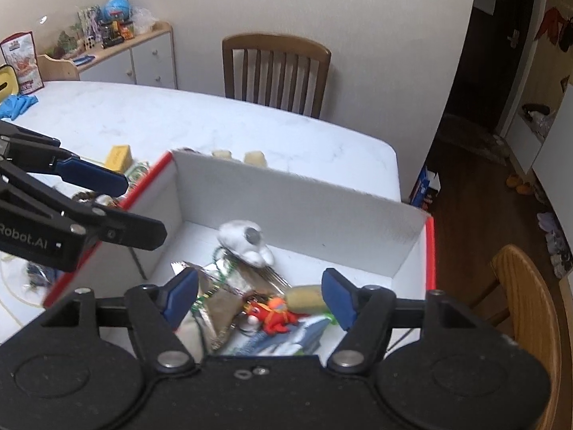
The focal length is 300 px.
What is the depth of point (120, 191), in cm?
21.4
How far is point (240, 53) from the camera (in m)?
1.161
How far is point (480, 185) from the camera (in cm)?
170.7
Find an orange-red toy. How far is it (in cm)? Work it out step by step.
Pixel: (275, 316)
Endpoints: (262, 324), (284, 301)
Size in pixels = sqrt((284 - 262)**2 + (324 - 301)**2) = 32 px
Real size ~ 2.9 cm
Depth = focal length * real size / size in pixels = 300 * 2.9 / 32 = 27.2 cm
